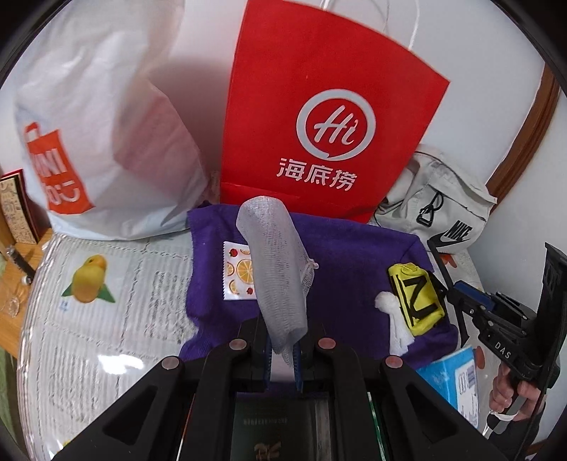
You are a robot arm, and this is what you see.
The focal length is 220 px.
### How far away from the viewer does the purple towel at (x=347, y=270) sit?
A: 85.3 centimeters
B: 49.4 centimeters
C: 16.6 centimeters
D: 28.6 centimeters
D

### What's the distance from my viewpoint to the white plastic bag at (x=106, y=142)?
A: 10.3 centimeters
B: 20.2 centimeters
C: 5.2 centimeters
A

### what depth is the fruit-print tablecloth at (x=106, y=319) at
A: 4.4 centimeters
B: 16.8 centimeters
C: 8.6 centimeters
B

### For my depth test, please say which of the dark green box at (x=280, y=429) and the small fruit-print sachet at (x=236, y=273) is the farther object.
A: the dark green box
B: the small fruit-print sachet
B

